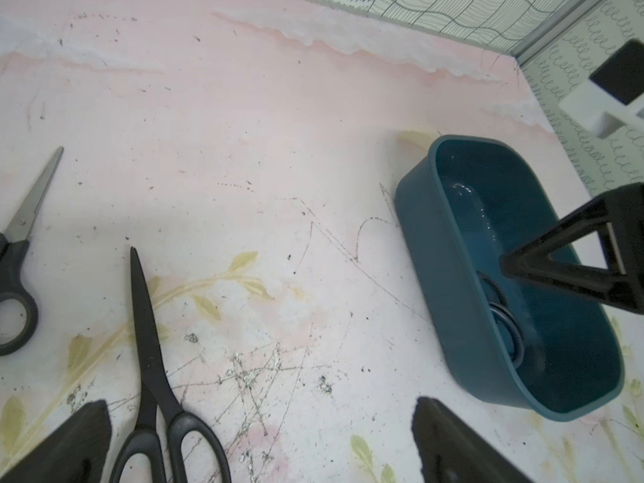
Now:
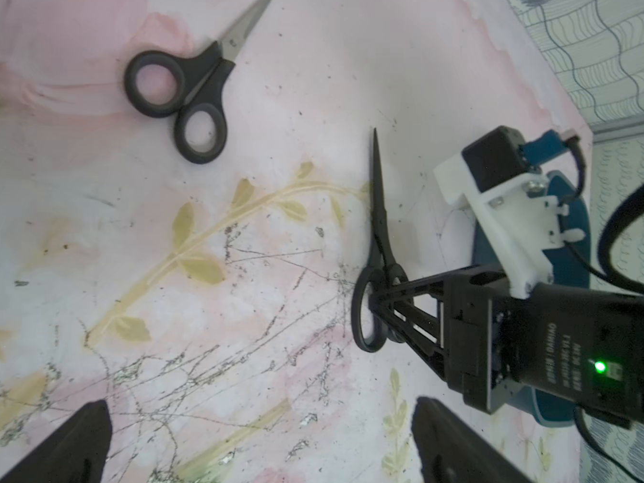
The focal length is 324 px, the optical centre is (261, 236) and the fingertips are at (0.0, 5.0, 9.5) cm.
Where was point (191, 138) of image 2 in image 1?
[0, 331]
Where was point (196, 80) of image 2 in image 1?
out of view
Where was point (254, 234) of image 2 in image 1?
[106, 384]
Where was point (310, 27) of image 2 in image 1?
[114, 158]
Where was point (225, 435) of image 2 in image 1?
out of view
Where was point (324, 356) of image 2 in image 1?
[246, 471]
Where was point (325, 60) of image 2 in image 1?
[141, 176]
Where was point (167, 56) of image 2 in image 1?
out of view
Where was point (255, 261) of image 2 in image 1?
[115, 412]
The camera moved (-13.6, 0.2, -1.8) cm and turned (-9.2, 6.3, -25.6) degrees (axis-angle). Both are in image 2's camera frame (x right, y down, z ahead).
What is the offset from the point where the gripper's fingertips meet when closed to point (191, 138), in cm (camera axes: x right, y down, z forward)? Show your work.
Same point in image 1: (0, 331)
Lens distortion: small
Without the rotation = (0, 331) rotated by (9.2, -6.3, 25.6) degrees = (-68, 144)
Parallax in x = -68 - 191 = -259 px
Pixels from centre = -68 - 261 = -329 px
Depth = (focal length * move right - pixels from centre * move ahead) / parallax = (324 * (-13.6) - (-329) * (-1.8)) / (-259) = (-4406.4 - 592.2) / (-259) = -4998.6 / (-259) = 19.3 cm
Right of the camera ~ -4.1 cm
Down from the camera ~ -5.4 cm
Offset = (right, down, depth) - fingertips = (-4.1, -5.4, 19.3) - (0.0, 5.0, 9.5) = (-4.1, -10.4, 9.8) cm
Between the fingers? no
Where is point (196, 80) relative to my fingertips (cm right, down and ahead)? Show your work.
Same point in image 1: out of view, so can't triangulate
Estimated depth ~ 18.7 cm
Right of the camera ~ -3.7 cm
Down from the camera ~ -8.4 cm
Offset = (right, down, depth) - fingertips = (-3.7, -8.4, 18.7) - (0.0, 5.0, 9.5) = (-3.7, -13.4, 9.2) cm
Between the fingers? no
